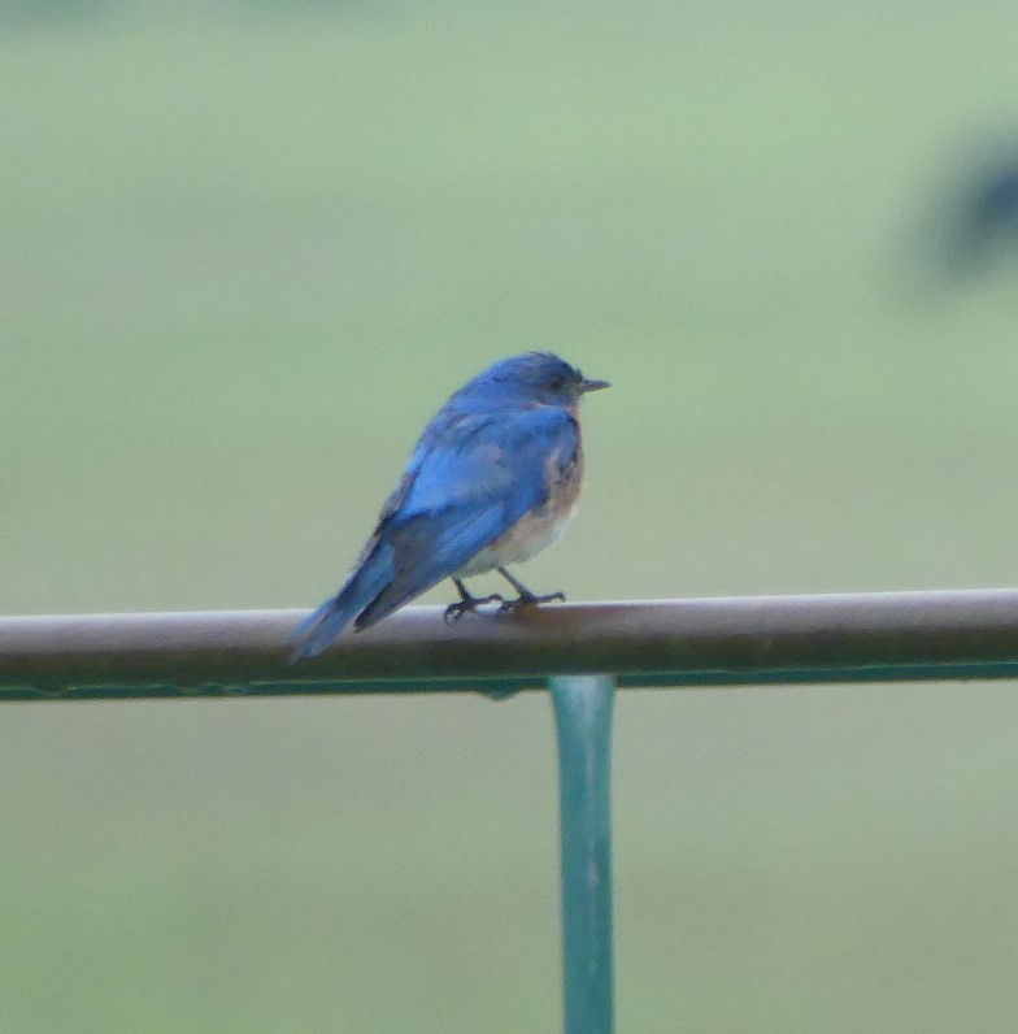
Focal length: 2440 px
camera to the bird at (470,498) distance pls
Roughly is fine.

33 inches.

